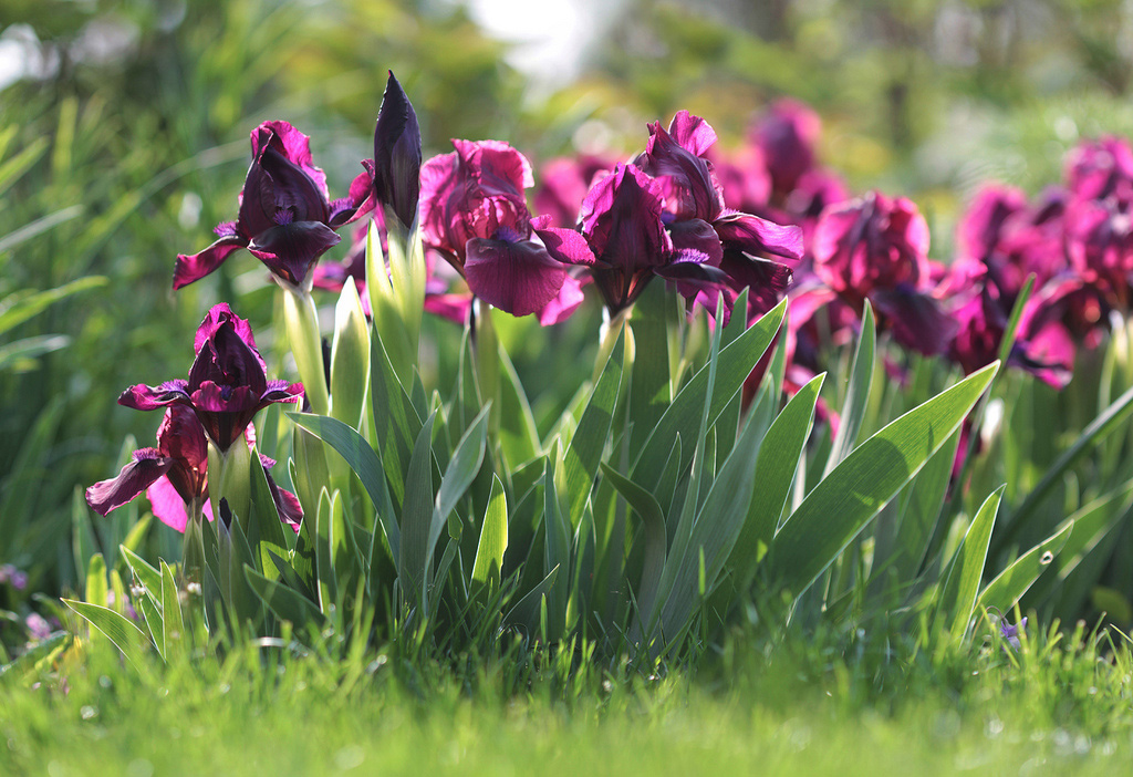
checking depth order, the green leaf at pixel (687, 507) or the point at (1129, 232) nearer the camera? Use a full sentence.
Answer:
Between the green leaf at pixel (687, 507) and the point at (1129, 232), the one that comes first in depth is the green leaf at pixel (687, 507).
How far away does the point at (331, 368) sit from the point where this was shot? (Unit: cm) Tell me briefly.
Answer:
The depth of the point at (331, 368) is 44.6 cm.
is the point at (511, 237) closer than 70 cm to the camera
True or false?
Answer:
true
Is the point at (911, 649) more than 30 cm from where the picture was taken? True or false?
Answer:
true
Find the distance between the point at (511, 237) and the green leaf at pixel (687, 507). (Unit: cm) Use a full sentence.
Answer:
Taking depth into account, the point at (511, 237) and the green leaf at pixel (687, 507) are 11.7 cm apart.
